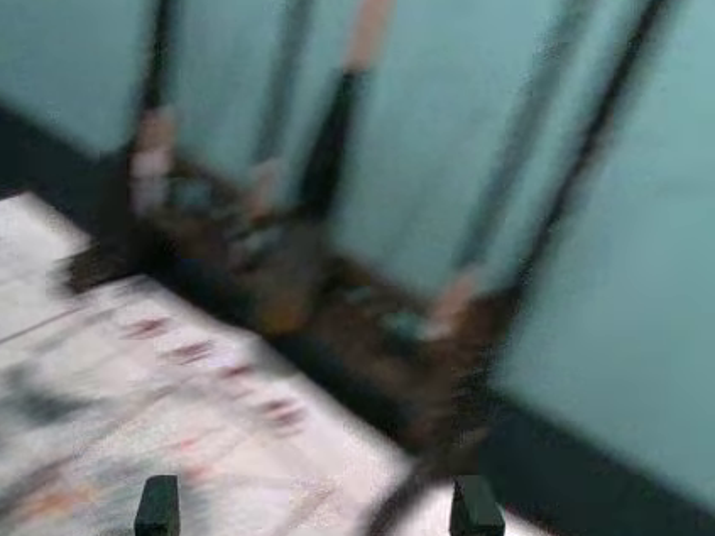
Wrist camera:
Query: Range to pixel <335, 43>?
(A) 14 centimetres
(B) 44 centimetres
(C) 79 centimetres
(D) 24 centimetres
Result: B
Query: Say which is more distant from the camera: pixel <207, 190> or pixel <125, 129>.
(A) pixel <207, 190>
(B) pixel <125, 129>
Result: B
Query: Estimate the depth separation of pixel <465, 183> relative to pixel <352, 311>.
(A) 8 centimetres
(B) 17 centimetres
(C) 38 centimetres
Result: A
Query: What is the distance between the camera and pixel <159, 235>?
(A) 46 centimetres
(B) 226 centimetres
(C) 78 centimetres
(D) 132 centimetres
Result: A
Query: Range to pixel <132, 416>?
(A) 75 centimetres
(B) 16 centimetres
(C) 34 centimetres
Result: C
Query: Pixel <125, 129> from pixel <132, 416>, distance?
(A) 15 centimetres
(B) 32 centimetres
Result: B
